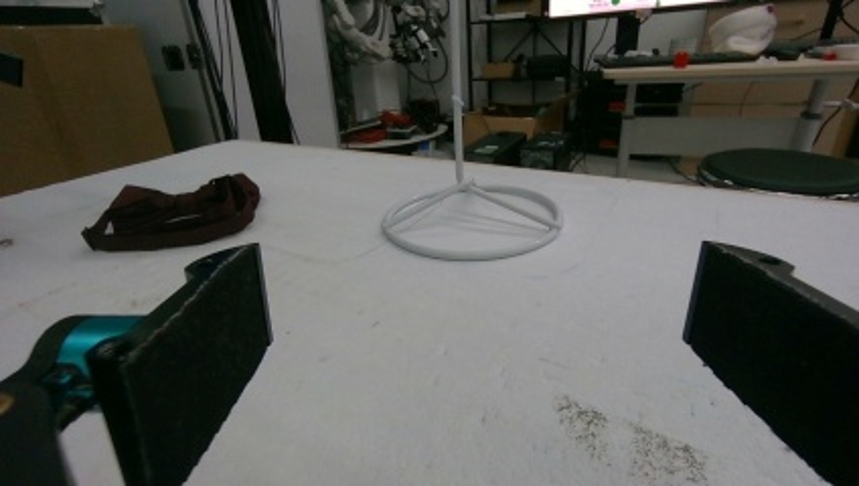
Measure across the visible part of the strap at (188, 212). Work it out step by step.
Real size ~ 12.3 cm
Opposite edges: (97, 223), (256, 205)
Size in the image = sqrt((256 - 97)**2 + (223 - 205)**2) = 160 px
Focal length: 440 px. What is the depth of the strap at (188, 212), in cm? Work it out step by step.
Depth = focal length * real size / size in the image = 440 * 12.3 / 160 = 33.8 cm
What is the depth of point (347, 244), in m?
0.317
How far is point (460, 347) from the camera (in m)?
0.206
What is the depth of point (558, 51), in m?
3.026
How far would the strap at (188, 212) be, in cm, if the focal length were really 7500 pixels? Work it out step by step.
Depth = focal length * real size / size in the image = 7500 * 12.3 / 160 = 576.6 cm
